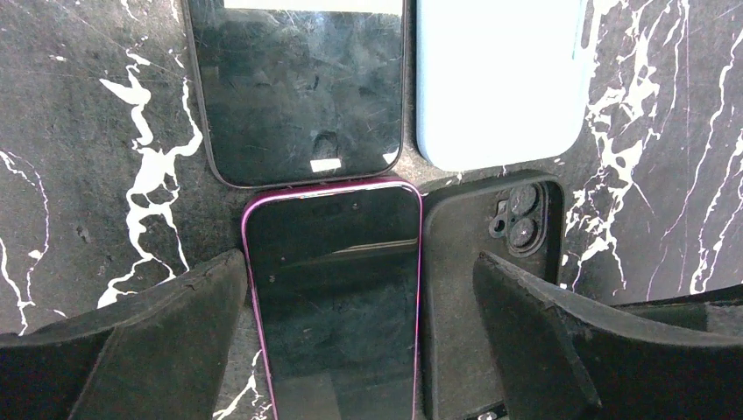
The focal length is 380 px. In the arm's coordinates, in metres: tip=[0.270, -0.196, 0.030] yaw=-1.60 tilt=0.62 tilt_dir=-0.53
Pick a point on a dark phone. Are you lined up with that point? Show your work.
Dark phone: at (496, 214)
Going straight down, the gripper lands at: (353, 252)
Gap right in the image ≈ 0.074 m
Gap up in the image ≈ 0.005 m
Image right, in the arm's axes = (cos(yaw), sin(yaw)) = (cos(-1.60), sin(-1.60)) = (-0.029, -1.000)
Image up, in the arm's axes = (-sin(yaw), cos(yaw)) = (1.000, -0.029)
Move = gap right × image right + gap up × image up = 0.074 × (-0.029, -1.000) + 0.005 × (1.000, -0.029) = (0.003, -0.074) m
Target = tip + move = (0.270, -0.196) + (0.003, -0.074) = (0.273, -0.270) m
Length of the move = √(0.003² + (-0.074)²) = 0.074 m
Lined up (within 0.02 m)? 0.074 ≥ 0.02, so no
